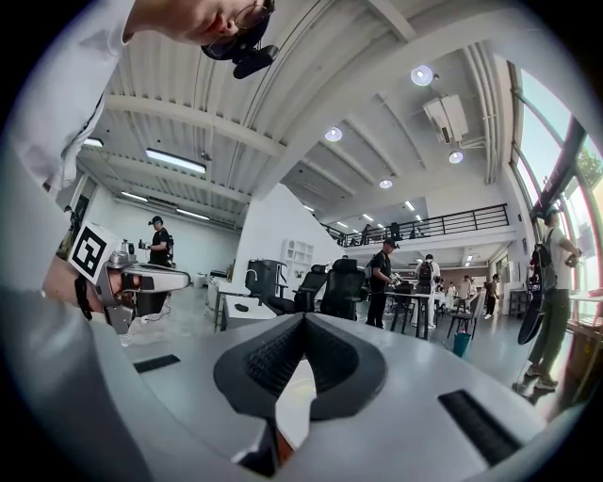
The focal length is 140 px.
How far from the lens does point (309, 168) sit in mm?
6490

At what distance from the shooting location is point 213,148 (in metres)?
1.878

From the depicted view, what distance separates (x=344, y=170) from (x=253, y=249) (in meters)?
6.053

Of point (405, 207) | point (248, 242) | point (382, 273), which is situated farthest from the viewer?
point (405, 207)

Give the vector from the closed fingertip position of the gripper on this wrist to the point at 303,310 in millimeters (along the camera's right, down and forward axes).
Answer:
(-7, 775, 1527)

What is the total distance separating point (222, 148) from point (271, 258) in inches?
111.65

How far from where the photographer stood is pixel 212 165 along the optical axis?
226.5cm

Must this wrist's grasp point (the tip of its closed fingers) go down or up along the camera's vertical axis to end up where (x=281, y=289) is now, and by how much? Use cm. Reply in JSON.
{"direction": "down", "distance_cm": 69.1}

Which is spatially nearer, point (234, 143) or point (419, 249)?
point (234, 143)

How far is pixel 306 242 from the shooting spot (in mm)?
4609

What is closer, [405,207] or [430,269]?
[430,269]

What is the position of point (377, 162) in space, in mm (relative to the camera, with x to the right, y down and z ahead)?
(3357, -3725, 5663)

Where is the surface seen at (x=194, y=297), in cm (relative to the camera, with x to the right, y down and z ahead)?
(-327.7, 162.3, 343.5)

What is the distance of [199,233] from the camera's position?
195.89 inches

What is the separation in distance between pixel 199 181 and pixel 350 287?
12.593 feet

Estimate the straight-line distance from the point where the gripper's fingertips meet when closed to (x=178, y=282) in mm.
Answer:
203

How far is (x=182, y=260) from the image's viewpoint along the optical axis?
15.005 ft

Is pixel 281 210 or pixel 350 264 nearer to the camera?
pixel 350 264

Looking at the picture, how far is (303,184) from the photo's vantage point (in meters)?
7.702

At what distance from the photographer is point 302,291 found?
1.625 m

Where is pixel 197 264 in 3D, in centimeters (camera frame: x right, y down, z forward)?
(-432.6, 87.1, 487.8)

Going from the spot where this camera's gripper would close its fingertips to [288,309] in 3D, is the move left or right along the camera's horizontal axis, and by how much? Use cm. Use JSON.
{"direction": "left", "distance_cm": 19.2}

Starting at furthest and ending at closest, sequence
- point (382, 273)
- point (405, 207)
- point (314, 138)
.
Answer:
1. point (405, 207)
2. point (382, 273)
3. point (314, 138)

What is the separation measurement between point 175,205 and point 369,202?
8887 millimetres

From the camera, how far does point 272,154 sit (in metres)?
1.813

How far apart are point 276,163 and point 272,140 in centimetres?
33.5

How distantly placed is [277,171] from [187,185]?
304.5 cm
